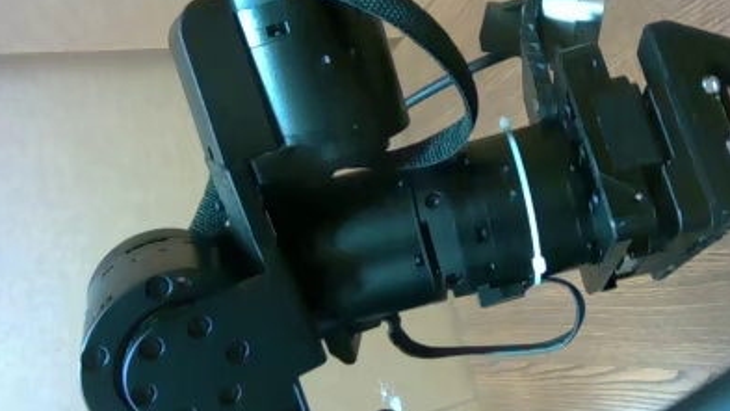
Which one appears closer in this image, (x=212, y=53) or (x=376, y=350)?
(x=212, y=53)

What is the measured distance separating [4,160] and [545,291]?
0.697m

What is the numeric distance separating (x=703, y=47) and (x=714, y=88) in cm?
1.4

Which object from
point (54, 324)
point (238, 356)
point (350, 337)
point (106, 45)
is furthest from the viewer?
point (106, 45)

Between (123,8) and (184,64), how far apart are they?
656 millimetres

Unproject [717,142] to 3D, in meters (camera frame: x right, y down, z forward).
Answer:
(0.105, -0.019, 0.169)

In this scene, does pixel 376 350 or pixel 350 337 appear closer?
pixel 350 337

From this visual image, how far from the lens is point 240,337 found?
18.4 cm

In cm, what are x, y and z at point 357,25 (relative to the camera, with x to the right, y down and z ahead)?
(-0.2, -5.7, 19.3)

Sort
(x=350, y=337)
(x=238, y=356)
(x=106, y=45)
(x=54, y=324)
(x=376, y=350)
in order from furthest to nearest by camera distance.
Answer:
1. (x=376, y=350)
2. (x=106, y=45)
3. (x=54, y=324)
4. (x=350, y=337)
5. (x=238, y=356)

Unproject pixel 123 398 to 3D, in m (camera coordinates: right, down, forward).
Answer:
(-0.068, 0.055, 0.179)

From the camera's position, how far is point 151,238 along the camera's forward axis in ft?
0.749

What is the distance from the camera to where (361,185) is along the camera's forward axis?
0.702 ft

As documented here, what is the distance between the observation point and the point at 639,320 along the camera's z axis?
1.956ft

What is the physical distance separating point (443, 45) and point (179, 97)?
0.773m

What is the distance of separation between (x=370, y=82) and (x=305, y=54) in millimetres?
22

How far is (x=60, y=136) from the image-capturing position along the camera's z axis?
83.6 cm

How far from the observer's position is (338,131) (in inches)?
7.60

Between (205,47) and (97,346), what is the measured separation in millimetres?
91

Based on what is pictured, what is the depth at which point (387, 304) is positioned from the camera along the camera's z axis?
212mm

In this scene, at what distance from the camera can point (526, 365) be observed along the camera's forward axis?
819 mm

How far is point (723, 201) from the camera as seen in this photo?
163 millimetres

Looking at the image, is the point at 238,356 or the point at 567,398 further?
the point at 567,398
